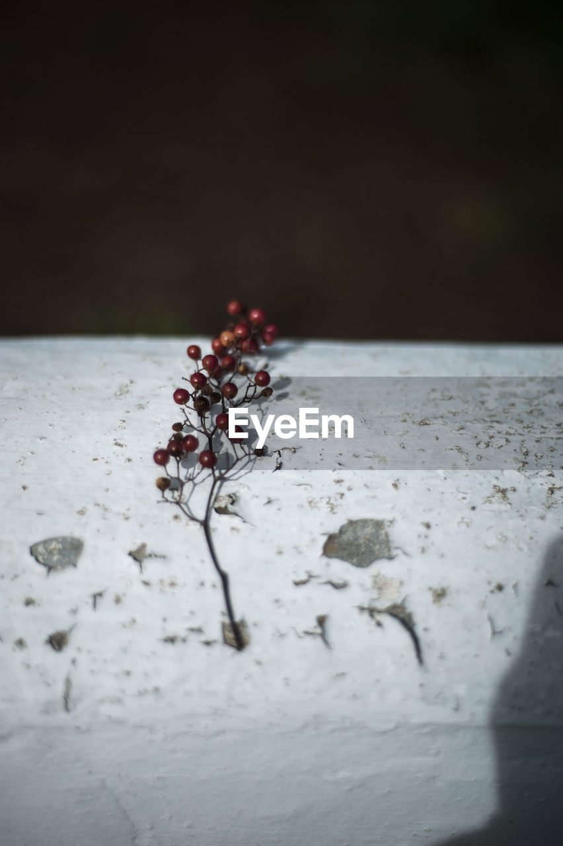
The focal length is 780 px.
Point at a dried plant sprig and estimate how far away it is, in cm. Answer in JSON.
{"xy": [214, 423], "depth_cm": 29.7}
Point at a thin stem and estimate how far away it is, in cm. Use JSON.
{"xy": [220, 570], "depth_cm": 25.7}
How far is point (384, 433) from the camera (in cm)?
29.8
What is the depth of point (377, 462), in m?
0.283
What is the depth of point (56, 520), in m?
0.265
